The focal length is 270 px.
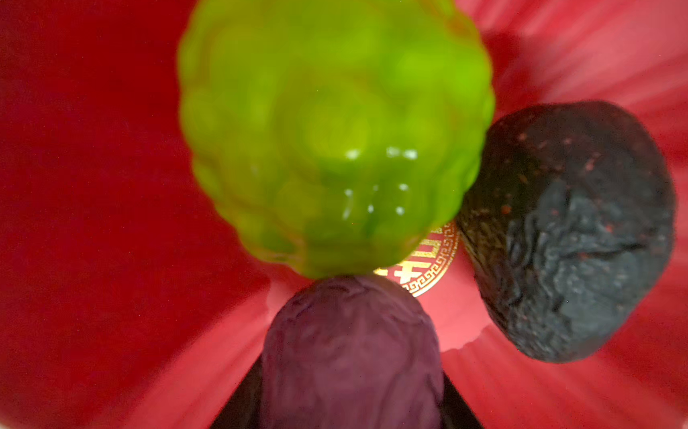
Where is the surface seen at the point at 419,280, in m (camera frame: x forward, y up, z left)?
(0.128, -0.029, -0.036)

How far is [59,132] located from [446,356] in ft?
0.545

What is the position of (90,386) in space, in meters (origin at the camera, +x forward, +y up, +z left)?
(0.078, -0.047, 0.074)

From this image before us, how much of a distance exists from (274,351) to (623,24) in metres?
0.145

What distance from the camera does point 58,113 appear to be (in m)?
0.061

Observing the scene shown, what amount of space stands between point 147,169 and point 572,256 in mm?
128

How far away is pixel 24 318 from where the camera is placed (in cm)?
6.9

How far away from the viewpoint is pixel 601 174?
0.236 feet

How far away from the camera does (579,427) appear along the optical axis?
0.120 m

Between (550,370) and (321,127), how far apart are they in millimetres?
154

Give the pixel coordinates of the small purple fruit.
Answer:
(352,364)

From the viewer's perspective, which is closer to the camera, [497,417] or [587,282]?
[587,282]

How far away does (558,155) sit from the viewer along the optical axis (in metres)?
0.073

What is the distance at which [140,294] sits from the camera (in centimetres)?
8.9

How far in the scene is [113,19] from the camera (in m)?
0.061

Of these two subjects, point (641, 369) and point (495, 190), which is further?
point (641, 369)

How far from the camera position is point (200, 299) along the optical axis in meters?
0.104

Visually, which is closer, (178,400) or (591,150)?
(591,150)
